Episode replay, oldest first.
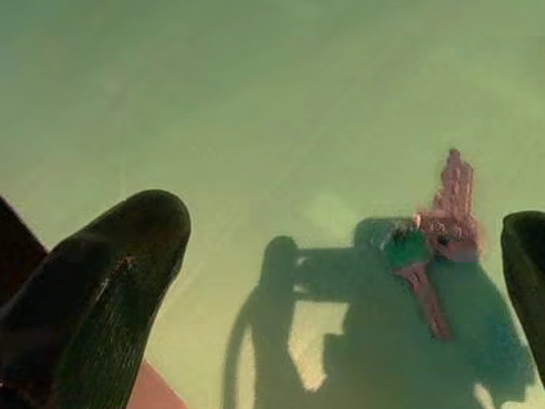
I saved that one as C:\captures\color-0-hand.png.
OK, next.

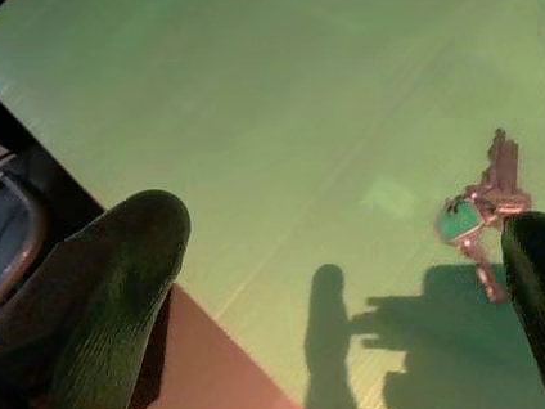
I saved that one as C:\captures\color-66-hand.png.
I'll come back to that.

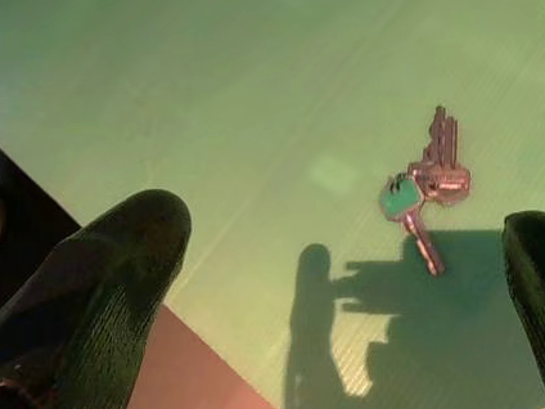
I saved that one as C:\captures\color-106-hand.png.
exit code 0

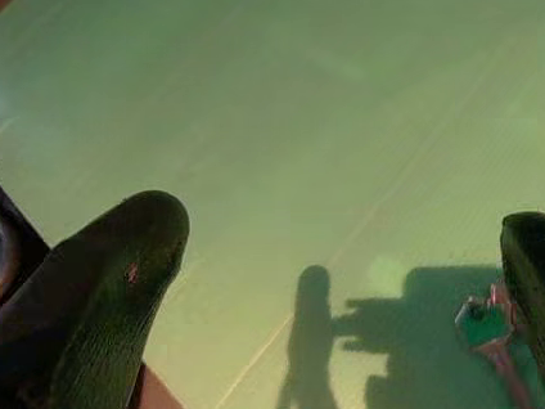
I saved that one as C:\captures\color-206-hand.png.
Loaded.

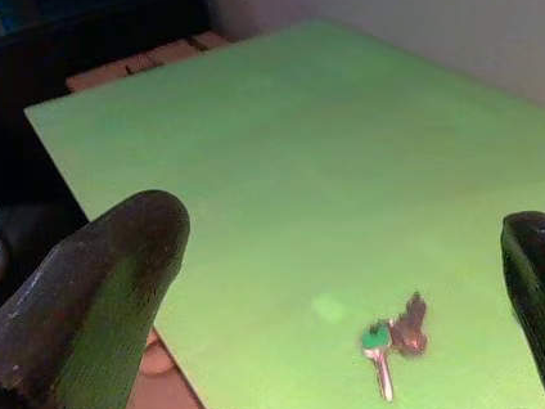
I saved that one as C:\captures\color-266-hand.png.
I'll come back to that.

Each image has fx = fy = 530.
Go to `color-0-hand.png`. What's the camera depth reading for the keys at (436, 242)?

About 0.199 m.

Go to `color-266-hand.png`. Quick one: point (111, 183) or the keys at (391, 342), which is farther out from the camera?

It would be point (111, 183).

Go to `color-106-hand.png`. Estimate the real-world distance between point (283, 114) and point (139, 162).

It comes to 0.088 m.

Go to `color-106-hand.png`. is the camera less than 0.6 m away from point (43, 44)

yes

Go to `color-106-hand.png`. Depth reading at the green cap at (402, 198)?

The depth is 0.227 m.

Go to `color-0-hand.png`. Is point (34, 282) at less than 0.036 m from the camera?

no

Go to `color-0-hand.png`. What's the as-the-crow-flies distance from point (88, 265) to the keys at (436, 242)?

I'd say 0.154 m.

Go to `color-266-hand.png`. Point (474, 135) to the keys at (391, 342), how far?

About 0.265 m.

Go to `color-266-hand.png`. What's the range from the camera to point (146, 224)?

Somewhere near 0.089 m.

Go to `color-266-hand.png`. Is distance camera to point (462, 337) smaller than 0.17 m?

no

